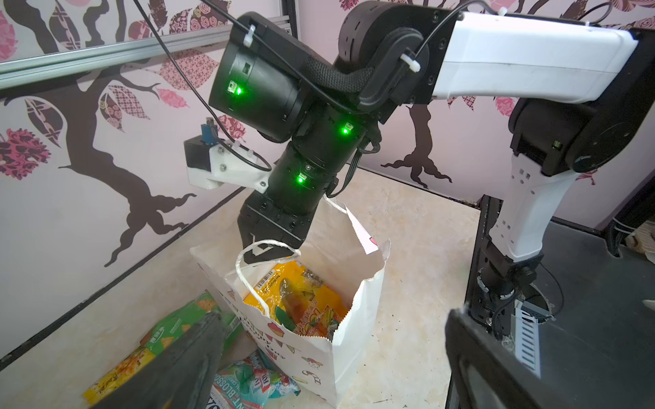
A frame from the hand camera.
Is the teal packet at (246, 384) more than 10 centimetres from the gripper's fingertips in a straight line?
A) No B) Yes
-> B) Yes
Horizontally speaking, would a leftward step take the gripper toward the white paper bag at (342, 254)?
A) No B) Yes
-> A) No
On the screen, which way vertically is the white paper bag at (342, 254) from the teal packet at (246, 384)? Up or down?
A) up B) down
-> A) up
Is 60 centimetres of forward travel enough to carry the fingertips beyond the point where they line up with the white paper bag at (342, 254)?
A) No B) Yes
-> B) Yes
